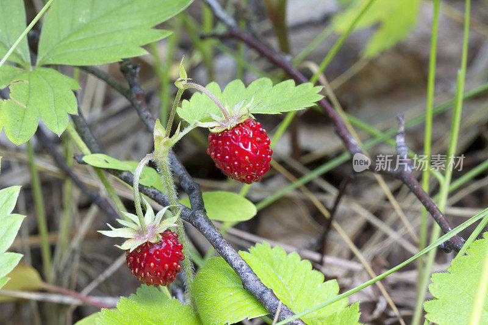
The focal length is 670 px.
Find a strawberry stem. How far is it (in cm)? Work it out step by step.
Position in the image: (180, 227)
Edge pixels: (162, 157), (195, 309)
Span in the image = √((195 − 162)² + (309 − 157)²) = 156 px
Actual span ≈ 3.0 cm
Distance from the camera = focal length × actual span ÷ span in the image = 670 × 3.0 ÷ 156 = 12.9 cm
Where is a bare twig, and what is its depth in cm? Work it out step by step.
Position in the image: (333, 214)
Edge pixels: (321, 260), (348, 175)
Span in the image = √((348 − 321)² + (260 − 175)²) = 89 px
Actual span ≈ 2.5 cm
Distance from the camera = focal length × actual span ÷ span in the image = 670 × 2.5 ÷ 89 = 18.8 cm
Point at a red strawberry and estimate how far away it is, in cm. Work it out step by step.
Position in the image: (241, 151)
Edge pixels: (209, 134), (269, 165)
Span in the image = √((269 − 209)² + (165 − 134)²) = 68 px
Actual span ≈ 1.3 cm
Distance from the camera = focal length × actual span ÷ span in the image = 670 × 1.3 ÷ 68 = 12.8 cm
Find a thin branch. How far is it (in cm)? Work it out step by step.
Position in the image: (194, 211)
Edge pixels: (80, 113), (291, 323)
Span in the image = √((291 − 80)² + (323 − 113)²) = 298 px
Actual span ≈ 6.1 cm
Distance from the camera = focal length × actual span ÷ span in the image = 670 × 6.1 ÷ 298 = 13.7 cm
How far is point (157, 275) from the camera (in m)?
0.128
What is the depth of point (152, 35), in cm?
16.2
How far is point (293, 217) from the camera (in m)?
0.247
